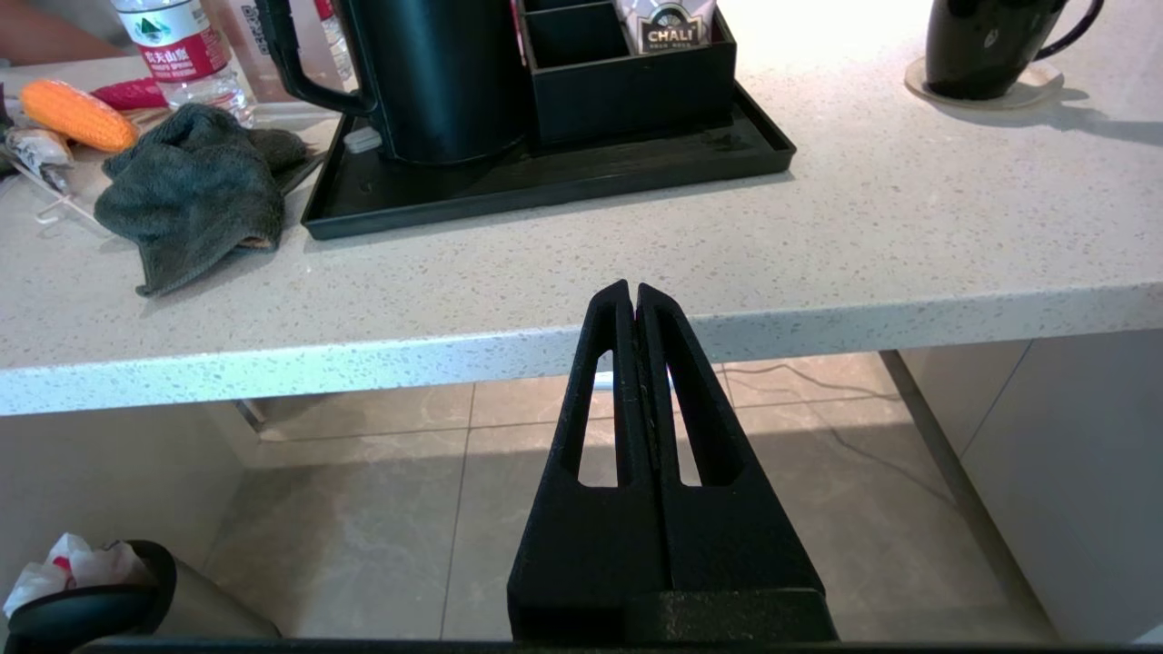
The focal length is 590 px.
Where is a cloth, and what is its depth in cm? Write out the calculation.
Position in the image: (196, 185)
Opposite edges: (125, 236), (298, 138)
Span in pixels = √((298 − 125)² + (236 − 138)²) = 199 px
True span ≈ 14.8 cm
Depth = focal length × true span ÷ span in pixels = 590 × 14.8 ÷ 199 = 43.9 cm
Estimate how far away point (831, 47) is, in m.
0.590
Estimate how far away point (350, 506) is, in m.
1.257
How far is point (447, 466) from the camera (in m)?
1.307
